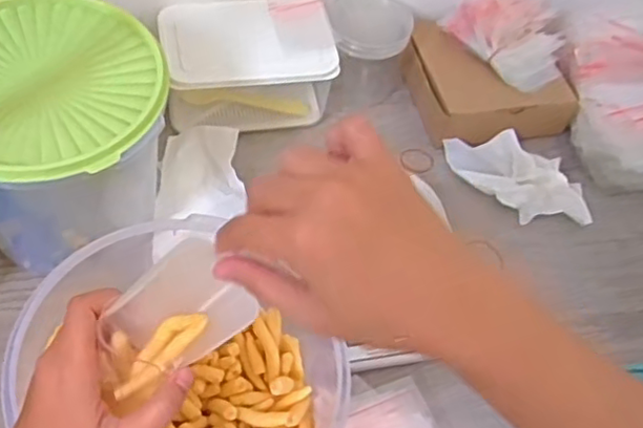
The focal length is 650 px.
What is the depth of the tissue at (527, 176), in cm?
69.1
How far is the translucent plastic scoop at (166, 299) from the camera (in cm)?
34.9
